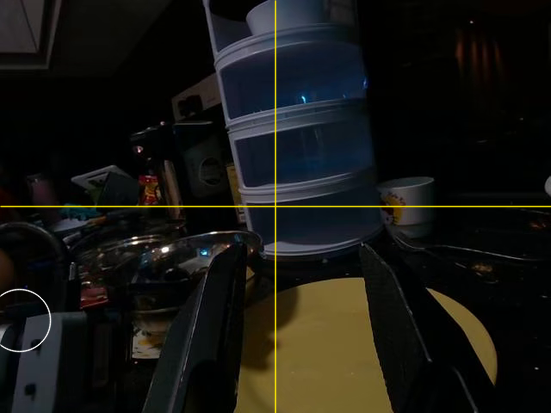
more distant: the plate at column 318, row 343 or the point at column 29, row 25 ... point at column 29, row 25
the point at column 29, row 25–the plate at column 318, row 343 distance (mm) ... 1297
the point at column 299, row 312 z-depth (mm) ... 351
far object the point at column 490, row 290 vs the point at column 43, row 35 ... point at column 43, row 35
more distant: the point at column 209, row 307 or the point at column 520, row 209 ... point at column 520, row 209
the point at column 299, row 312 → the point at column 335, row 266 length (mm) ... 141
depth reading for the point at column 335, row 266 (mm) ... 478
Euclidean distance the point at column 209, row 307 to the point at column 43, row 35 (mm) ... 1417
